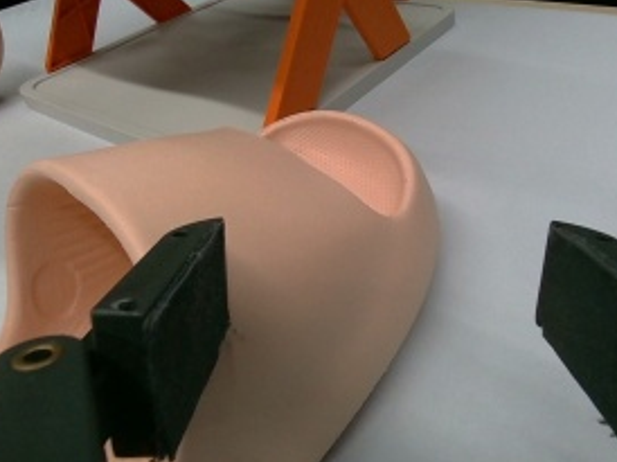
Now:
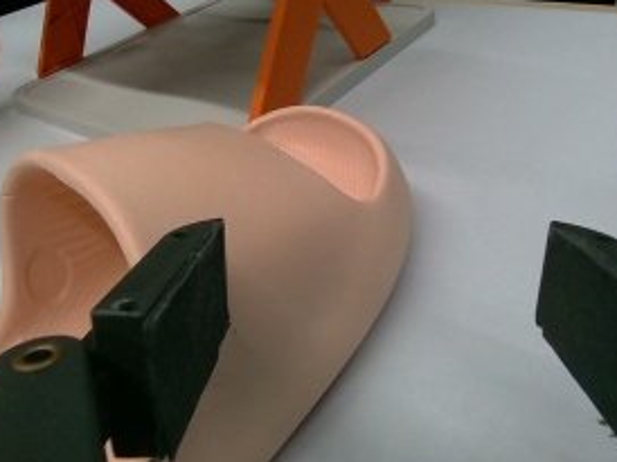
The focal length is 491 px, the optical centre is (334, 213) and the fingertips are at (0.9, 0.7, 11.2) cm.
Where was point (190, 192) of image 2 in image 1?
[204, 204]
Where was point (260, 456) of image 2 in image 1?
out of view
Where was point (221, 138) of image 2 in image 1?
[237, 145]
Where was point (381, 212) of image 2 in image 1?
[409, 228]
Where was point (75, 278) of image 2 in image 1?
[84, 292]
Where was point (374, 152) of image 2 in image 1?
[400, 162]
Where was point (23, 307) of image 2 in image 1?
[30, 322]
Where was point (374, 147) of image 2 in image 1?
[400, 157]
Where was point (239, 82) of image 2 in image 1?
[255, 82]
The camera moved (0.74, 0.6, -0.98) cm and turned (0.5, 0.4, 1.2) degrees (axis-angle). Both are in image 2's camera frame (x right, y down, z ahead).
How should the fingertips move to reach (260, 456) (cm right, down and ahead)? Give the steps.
Same point in image 1: out of view, so can't triangulate
Depth ≈ 12.9 cm
Right of the camera = (x − centre x) × depth / focal length = (260 − 334) × 12.9 / 491 = -1.9 cm
Down from the camera = (y − centre y) × depth / focal length = (456 − 213) × 12.9 / 491 = 6.4 cm
Offset = (right, down, depth) − fingertips = (-1.9, 6.4, 12.9) − (0.9, 0.7, 11.2) = (-2.8, 5.7, 1.7) cm
Would closing now pinch that exact spot? no
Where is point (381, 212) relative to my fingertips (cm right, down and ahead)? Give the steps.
Same point in image 1: (409, 228)
Lens distortion: small
With the camera's turn undone = (409, 228) rotated by (-0.5, -0.4, -1.2) degrees = (406, 231)
Shift in x = 406 − 381 = 25 px
Pixels from centre = 406 − 334 = 72 px
Depth = (focal length × move right − pixels from centre × move ahead) / shift = (491 × 0.74 − 72 × (-0.98)) / 25 = (363.34 − (-70.56)) / 25 = 433.9 / 25 = 17.4 cm
Right of the camera = (x − centre x) × depth / focal length = (381 − 334) × 17.4 / 491 = 1.7 cm
Down from the camera = (y − centre y) × depth / focal length = (212 − 213) × 17.4 / 491 = 0.0 cm
Offset = (right, down, depth) − fingertips = (1.7, 0.0, 17.4) − (0.9, 0.7, 11.2) = (0.8, -0.7, 6.2) cm
Would closing now pinch that exact spot? no
